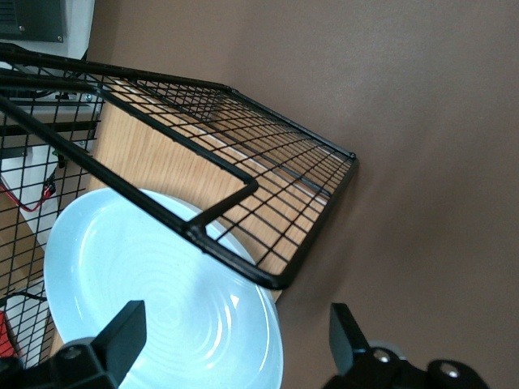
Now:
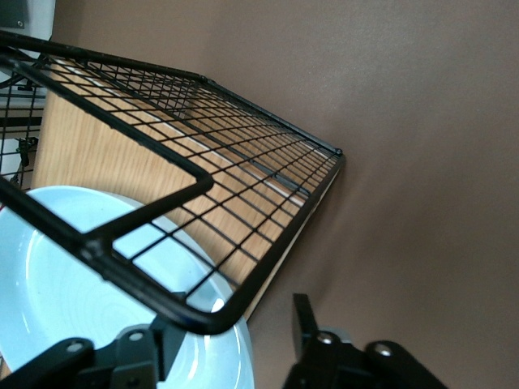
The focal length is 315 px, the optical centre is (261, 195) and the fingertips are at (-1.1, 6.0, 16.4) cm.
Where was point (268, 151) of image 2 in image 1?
[292, 157]
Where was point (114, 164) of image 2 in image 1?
[162, 168]
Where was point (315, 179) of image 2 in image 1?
[334, 181]
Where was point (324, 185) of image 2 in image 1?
[342, 186]
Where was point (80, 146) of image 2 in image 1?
[132, 152]
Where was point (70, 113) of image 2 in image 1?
[125, 125]
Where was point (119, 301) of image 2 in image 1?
[161, 287]
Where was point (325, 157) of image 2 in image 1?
[341, 161]
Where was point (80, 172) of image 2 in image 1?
[131, 175]
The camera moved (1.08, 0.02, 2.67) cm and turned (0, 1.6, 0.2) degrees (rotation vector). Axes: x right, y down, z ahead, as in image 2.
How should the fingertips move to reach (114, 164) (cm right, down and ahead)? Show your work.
Same point in image 1: (162, 168)
Lens distortion: small
With the camera's turn undone = (162, 168) rotated by (0, -1.6, -0.2) degrees = (152, 168)
Disparity in x = 152 - 114 = 38 px
Pixels from centre = 152 - 261 = -109 px
Depth = (focal length × move right - pixels from centre × move ahead) / disparity = (315 × 1.08 - (-109) × 2.67) / 38 = (340.2 - (-291.03)) / 38 = 631.23 / 38 = 16.6 cm
Right of the camera = (x - centre x) × depth / focal length = (114 - 261) × 16.6 / 315 = -7.7 cm
Down from the camera = (y - centre y) × depth / focal length = (164 - 195) × 16.6 / 315 = -1.6 cm
From the fingertips = (right, down, depth) - fingertips = (-7.7, -1.6, 16.6) - (-1.1, 6.0, 16.4) = (-6.6, -7.6, 0.2) cm
Would closing now pinch that exact spot? no
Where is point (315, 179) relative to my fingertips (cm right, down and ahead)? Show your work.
Same point in image 1: (334, 181)
Lens distortion: small
With the camera's turn undone = (334, 181) rotated by (0, -1.6, -0.2) degrees = (325, 181)
Disparity in x = 325 - 315 = 10 px
Pixels from centre = 325 - 261 = 64 px
Depth = (focal length × move right - pixels from centre × move ahead) / disparity = (315 × 1.08 - 64 × 2.67) / 10 = (340.2 - 170.88) / 10 = 169.32 / 10 = 16.9 cm
Right of the camera = (x - centre x) × depth / focal length = (315 - 261) × 16.9 / 315 = 2.9 cm
Down from the camera = (y - centre y) × depth / focal length = (179 - 195) × 16.9 / 315 = -0.9 cm
From the fingertips = (right, down, depth) - fingertips = (2.9, -0.9, 16.9) - (-1.1, 6.0, 16.4) = (4.0, -6.9, 0.5) cm
Would closing now pinch that exact spot? no
